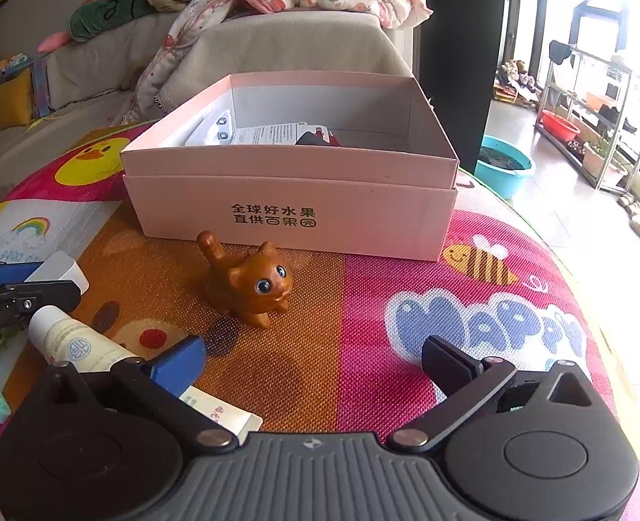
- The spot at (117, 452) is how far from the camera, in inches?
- 1.8 inches.
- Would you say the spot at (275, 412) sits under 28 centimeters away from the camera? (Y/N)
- Y.
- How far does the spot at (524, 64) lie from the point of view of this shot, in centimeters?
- 245.9 centimeters.
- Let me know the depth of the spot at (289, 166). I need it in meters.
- 0.163 meters.
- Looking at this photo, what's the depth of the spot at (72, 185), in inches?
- 10.9 inches.
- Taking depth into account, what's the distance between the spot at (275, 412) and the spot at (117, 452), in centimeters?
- 9.1 centimeters.
